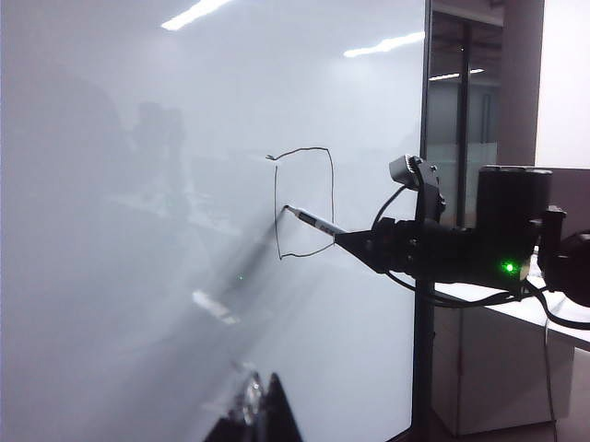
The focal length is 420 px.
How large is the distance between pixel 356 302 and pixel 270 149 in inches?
11.27

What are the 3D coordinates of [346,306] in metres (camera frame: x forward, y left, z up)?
(0.650, -0.067, -0.131)

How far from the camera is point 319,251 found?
59.9 centimetres

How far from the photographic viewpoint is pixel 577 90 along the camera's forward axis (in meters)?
2.788

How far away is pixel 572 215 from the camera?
174.5 cm

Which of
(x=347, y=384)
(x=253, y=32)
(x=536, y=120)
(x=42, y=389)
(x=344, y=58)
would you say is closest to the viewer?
(x=42, y=389)

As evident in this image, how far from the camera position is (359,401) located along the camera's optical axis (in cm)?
70.1

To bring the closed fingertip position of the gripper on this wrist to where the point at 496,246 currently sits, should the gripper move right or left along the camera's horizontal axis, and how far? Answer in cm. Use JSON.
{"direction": "right", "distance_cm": 18.2}

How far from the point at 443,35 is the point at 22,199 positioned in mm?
3640

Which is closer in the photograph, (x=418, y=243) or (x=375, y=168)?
(x=418, y=243)

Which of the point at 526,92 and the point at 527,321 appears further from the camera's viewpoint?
the point at 526,92

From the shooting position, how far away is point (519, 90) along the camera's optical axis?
3131 millimetres

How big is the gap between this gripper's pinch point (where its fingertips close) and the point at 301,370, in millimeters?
550

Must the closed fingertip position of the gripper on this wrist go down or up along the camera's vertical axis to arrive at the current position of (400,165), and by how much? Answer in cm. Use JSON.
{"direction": "up", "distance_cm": 9.6}

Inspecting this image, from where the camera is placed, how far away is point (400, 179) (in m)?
0.430

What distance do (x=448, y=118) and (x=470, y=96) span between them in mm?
239

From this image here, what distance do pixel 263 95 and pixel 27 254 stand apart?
11.92 inches

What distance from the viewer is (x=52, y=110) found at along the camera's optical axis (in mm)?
380

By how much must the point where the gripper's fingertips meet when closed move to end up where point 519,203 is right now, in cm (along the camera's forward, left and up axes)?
(26.5, -19.4, 5.4)

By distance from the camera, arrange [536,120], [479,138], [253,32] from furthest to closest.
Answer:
[479,138], [536,120], [253,32]

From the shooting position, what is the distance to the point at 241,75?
0.490 m

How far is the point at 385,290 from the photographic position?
2.306ft

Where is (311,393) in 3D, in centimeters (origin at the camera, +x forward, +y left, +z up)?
(63.3, -1.2, -25.9)

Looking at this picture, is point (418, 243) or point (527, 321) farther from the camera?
point (527, 321)

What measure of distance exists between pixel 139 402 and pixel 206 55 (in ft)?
1.300

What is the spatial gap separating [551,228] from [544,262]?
1.18 inches

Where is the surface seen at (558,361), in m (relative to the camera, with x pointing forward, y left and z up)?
(1.704, -1.035, -0.566)
